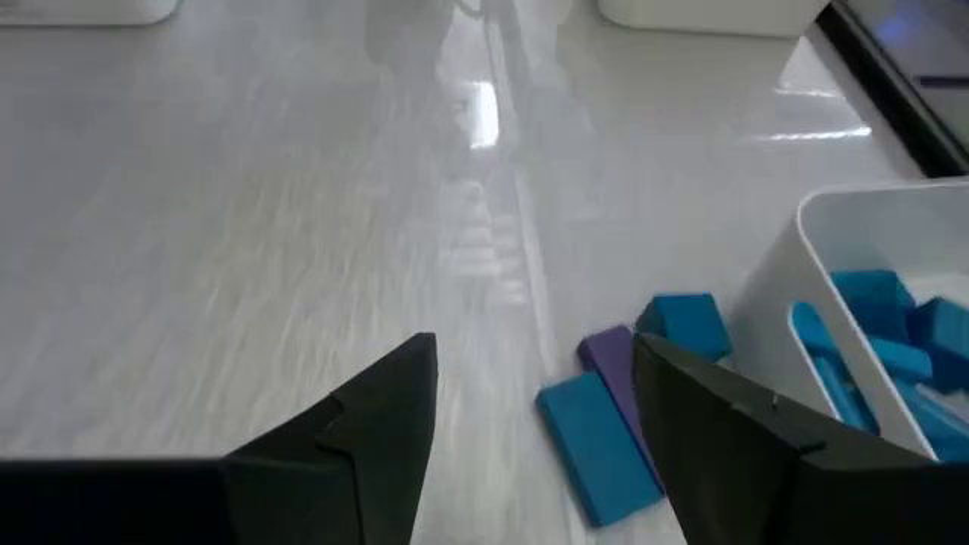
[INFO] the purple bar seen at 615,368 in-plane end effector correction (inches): right 2, down 3
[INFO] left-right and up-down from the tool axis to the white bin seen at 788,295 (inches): right 5, down 1
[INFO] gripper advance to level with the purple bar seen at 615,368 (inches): 4
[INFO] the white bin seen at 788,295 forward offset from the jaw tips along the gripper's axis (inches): 4
